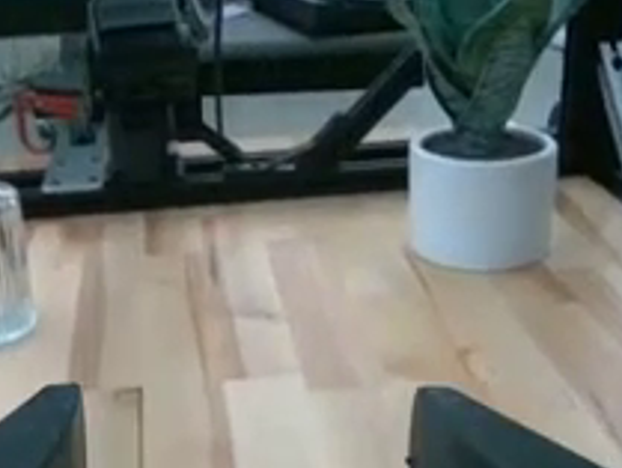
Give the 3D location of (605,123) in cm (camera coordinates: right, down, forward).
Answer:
(23.7, -9.0, 84.1)

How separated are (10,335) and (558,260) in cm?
38.0

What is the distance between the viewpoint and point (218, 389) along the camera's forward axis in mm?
546

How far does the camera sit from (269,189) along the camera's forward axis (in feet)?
2.74

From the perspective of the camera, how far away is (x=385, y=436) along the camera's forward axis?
51.0cm

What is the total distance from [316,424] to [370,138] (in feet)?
1.39

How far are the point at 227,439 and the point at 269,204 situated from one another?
348 mm

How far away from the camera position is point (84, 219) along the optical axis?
791 millimetres

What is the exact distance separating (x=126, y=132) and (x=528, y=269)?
329 mm

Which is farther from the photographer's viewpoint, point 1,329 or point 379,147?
point 379,147

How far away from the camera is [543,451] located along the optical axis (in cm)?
9.0

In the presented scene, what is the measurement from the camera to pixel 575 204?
2.657 ft

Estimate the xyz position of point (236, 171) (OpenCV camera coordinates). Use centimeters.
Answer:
(-6.7, -5.3, 82.7)

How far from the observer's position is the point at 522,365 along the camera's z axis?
1.889 feet

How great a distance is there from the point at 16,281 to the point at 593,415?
13.66 inches

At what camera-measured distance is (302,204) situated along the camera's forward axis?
2.696ft

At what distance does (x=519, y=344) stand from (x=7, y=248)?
0.32 metres

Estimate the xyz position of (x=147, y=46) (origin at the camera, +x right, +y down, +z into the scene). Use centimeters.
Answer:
(-13.0, -14.6, 74.6)

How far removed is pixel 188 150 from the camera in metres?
0.88
